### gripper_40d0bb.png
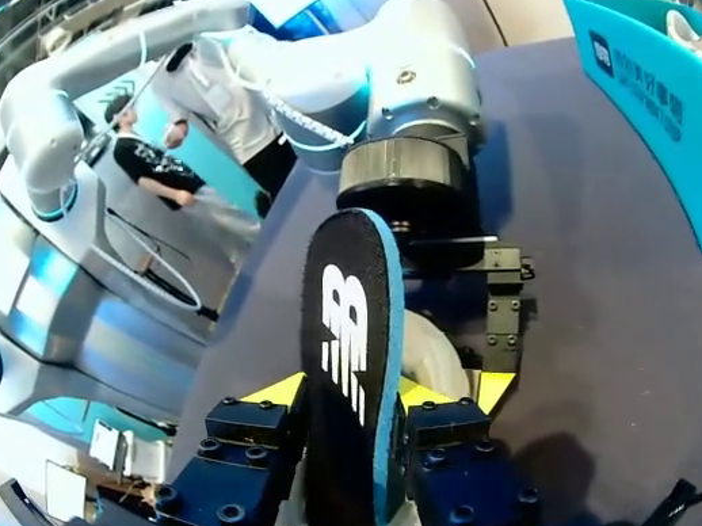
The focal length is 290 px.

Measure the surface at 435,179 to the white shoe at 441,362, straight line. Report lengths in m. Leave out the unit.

0.086

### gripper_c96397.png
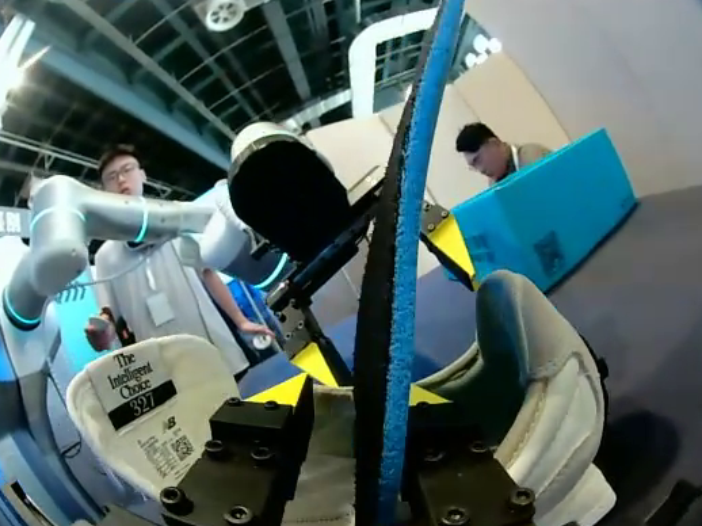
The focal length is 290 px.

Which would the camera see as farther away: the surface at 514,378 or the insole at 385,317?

surface at 514,378

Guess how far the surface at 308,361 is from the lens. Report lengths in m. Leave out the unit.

0.160

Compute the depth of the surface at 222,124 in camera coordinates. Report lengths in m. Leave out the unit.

4.930

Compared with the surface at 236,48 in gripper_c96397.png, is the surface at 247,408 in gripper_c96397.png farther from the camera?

no

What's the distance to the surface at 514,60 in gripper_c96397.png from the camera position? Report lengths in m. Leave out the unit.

1.047

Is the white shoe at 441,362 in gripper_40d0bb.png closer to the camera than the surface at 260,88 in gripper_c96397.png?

yes

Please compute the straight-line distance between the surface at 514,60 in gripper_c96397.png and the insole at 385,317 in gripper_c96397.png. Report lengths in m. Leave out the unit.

1.707

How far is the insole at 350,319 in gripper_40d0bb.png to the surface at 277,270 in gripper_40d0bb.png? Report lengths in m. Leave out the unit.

0.343

